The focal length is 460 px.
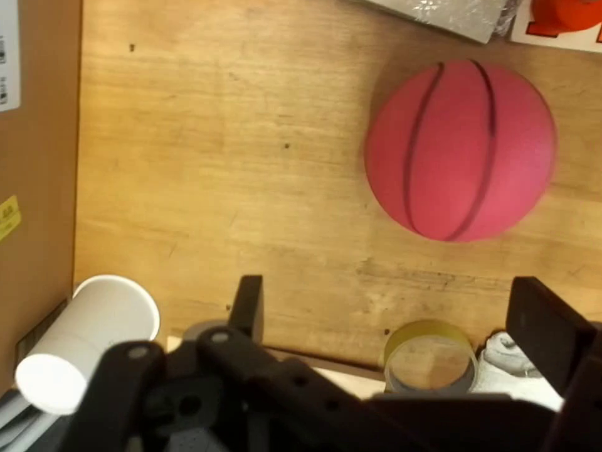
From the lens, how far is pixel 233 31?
353 mm

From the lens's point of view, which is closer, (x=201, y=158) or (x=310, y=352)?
(x=201, y=158)

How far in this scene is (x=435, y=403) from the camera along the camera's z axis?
9.6 centimetres

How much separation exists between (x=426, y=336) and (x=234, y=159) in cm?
23.1

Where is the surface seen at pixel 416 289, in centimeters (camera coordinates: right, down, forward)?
(10.4, 5.7, 41.5)

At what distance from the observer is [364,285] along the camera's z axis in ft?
1.380

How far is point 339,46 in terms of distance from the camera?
34.8cm

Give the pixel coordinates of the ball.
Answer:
(460,150)

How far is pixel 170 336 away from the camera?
0.468 m

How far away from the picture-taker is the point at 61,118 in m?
0.363

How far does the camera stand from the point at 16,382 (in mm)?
384

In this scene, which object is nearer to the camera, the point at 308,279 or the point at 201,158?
the point at 201,158

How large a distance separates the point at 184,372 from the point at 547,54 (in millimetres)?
342

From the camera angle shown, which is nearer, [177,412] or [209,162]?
[177,412]

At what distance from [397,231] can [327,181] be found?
0.246 feet

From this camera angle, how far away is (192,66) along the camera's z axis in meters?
0.367

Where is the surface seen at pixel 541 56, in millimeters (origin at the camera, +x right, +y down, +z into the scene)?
(174, -122, 334)

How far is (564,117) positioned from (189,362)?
1.131 ft
